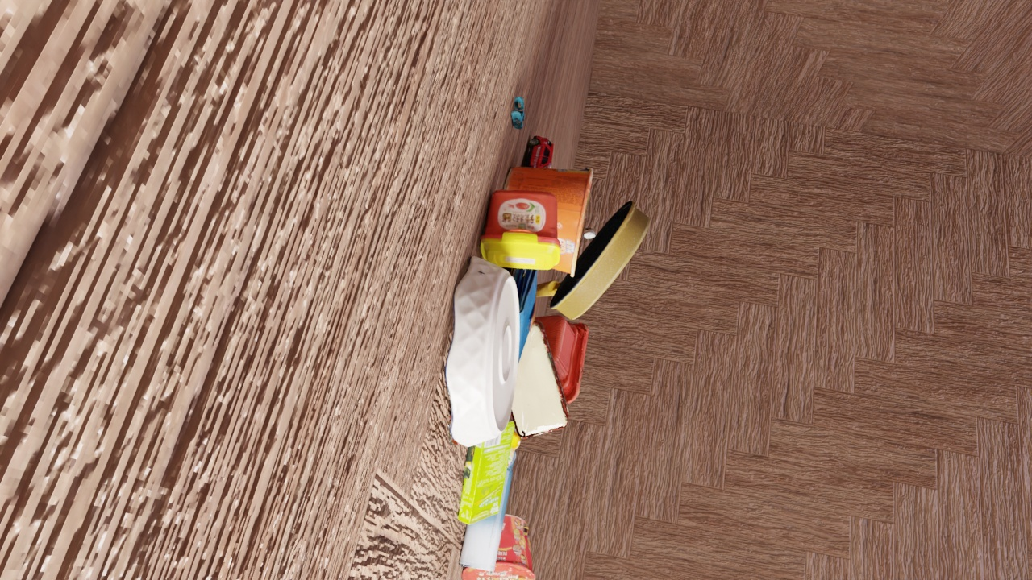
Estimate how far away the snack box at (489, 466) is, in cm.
115.1
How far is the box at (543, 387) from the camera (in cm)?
113.5
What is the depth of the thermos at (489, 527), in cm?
130.8
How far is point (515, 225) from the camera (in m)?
0.822
